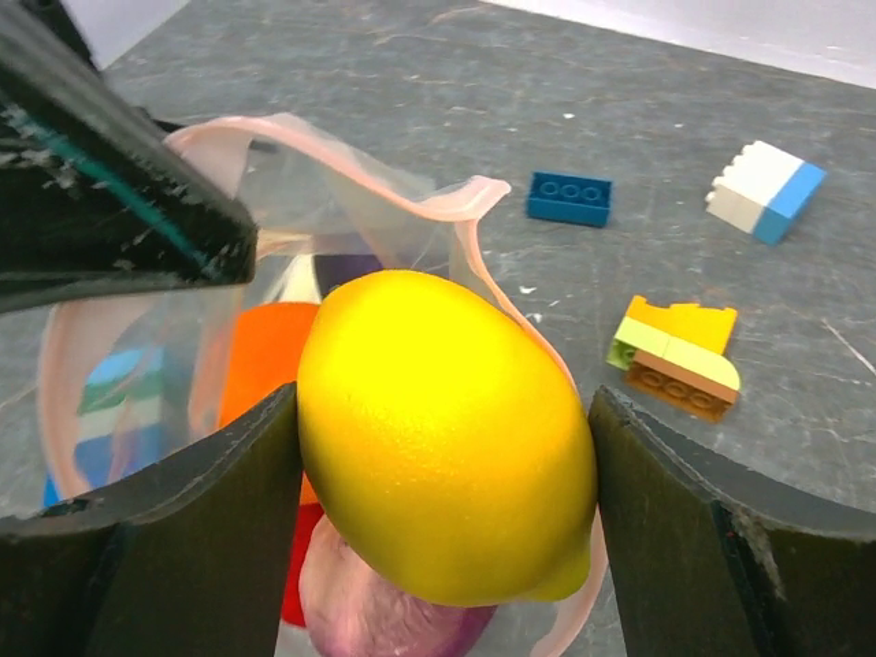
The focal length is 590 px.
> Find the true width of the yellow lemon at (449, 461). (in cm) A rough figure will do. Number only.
6
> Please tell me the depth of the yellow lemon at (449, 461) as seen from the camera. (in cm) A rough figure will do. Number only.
11
